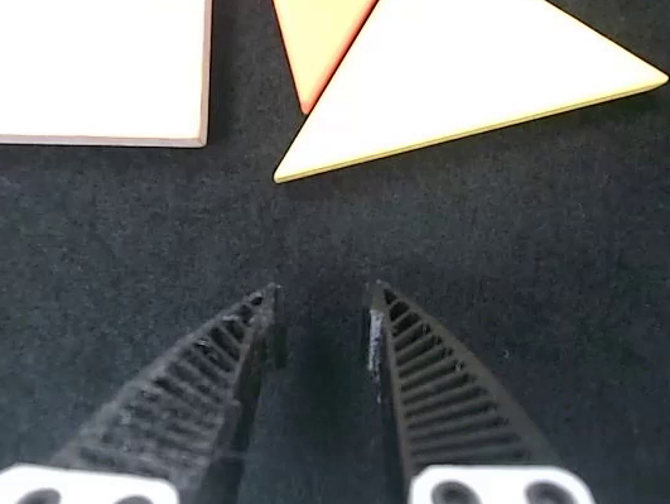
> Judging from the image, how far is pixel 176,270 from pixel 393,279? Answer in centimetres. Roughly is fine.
Roughly 5cm.
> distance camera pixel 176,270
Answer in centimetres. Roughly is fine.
It's 14cm away.
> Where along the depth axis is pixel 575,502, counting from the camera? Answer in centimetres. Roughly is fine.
8cm, roughly.
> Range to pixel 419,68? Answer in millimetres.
The camera is 137mm from pixel 419,68.
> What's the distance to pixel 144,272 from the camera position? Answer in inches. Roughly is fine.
That's 5in.
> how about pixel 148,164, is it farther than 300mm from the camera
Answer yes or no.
No.
